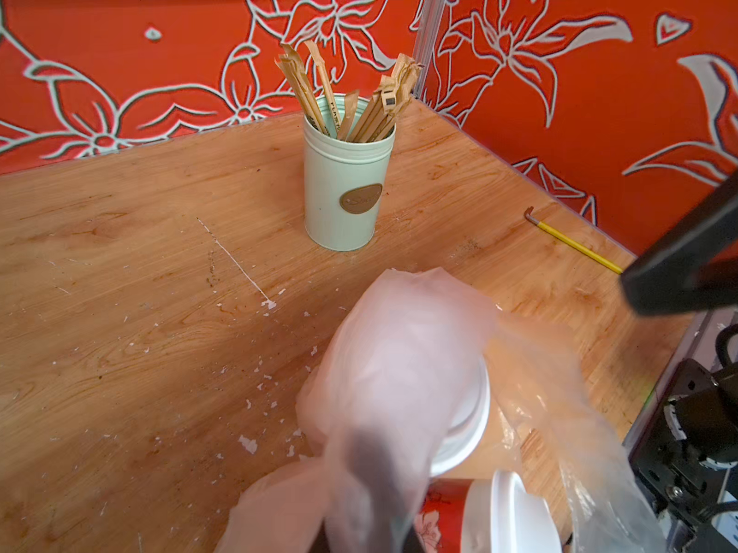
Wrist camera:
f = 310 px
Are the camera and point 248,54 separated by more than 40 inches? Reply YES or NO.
NO.
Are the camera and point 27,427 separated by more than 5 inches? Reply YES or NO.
YES.
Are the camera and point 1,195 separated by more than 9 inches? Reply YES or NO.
YES.
